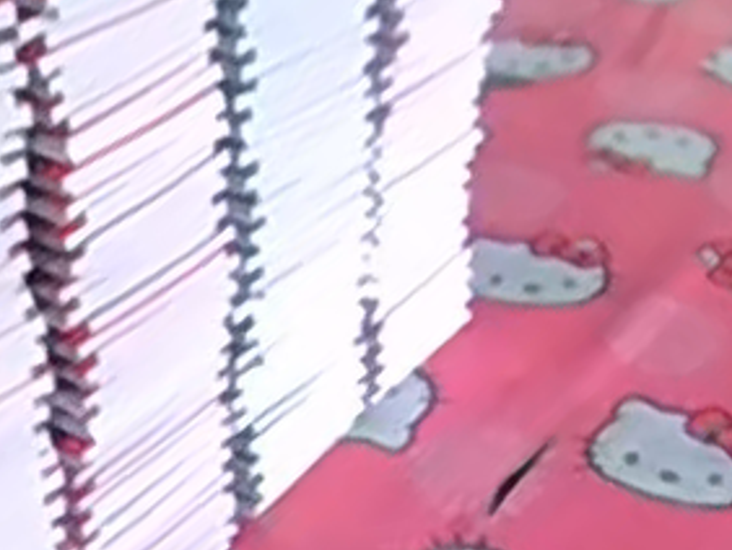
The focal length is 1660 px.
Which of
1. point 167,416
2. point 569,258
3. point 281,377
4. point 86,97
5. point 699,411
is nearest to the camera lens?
point 86,97

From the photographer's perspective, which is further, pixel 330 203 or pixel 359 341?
pixel 359 341

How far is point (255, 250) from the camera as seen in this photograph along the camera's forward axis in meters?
0.65

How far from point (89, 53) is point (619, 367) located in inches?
15.23

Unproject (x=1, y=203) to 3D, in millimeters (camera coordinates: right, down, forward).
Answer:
(-114, -22, 522)

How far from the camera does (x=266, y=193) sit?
0.64 m

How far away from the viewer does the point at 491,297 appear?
875 millimetres

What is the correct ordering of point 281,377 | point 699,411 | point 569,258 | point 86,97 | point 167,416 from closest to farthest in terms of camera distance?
point 86,97, point 167,416, point 281,377, point 699,411, point 569,258

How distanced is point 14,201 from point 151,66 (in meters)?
0.07

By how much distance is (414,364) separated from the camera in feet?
2.66

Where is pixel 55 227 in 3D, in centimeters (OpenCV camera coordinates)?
(-10.2, -1.6, 54.5)

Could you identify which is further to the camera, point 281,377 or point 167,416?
point 281,377

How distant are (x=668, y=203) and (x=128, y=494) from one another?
1.609 feet

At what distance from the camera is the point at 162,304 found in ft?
2.01

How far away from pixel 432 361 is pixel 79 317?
28.1 centimetres

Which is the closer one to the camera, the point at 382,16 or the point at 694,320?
the point at 382,16

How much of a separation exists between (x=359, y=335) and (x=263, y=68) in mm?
179

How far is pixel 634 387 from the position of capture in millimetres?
811

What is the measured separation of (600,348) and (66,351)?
1.144ft

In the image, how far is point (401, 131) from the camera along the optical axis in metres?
0.73

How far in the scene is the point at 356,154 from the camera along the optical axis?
2.297ft

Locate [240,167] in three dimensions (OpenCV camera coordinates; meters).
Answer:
(-0.047, -0.041, 0.627)

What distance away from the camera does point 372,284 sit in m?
0.75
